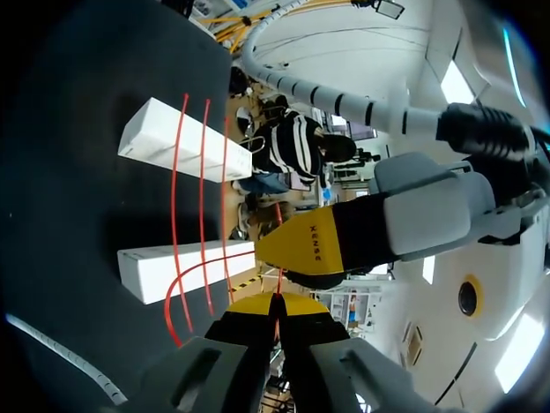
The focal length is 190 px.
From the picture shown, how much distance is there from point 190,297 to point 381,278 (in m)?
5.458

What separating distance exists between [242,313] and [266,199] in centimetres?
212.8

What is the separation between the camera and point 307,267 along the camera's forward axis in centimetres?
7.3

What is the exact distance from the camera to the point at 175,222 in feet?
1.156

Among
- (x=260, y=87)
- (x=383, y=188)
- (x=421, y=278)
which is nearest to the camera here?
(x=383, y=188)

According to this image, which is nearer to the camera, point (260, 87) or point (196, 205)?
point (196, 205)

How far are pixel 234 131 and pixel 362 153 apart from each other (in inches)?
114.23

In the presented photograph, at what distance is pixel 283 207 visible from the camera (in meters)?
1.596

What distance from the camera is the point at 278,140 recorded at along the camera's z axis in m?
1.108

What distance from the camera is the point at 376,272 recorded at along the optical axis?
72.01 inches

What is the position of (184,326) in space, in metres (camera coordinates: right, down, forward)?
(-0.209, 0.271, 0.324)

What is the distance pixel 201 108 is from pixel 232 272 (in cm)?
41.0

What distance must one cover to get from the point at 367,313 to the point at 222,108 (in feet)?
16.121

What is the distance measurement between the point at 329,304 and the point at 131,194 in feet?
15.804

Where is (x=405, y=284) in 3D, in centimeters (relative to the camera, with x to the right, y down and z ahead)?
(319.9, 188.1, 341.3)

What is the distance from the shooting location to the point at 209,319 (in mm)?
395

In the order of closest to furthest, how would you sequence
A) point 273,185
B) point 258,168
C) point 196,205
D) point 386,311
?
point 196,205
point 258,168
point 273,185
point 386,311

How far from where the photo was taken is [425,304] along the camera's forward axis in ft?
7.495

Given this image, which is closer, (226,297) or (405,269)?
(226,297)

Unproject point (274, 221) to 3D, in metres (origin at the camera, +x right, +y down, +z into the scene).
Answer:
(-0.004, 0.135, 1.630)

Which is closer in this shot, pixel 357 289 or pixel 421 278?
pixel 421 278

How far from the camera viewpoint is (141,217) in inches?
10.95

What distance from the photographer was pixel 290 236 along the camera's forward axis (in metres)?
0.079
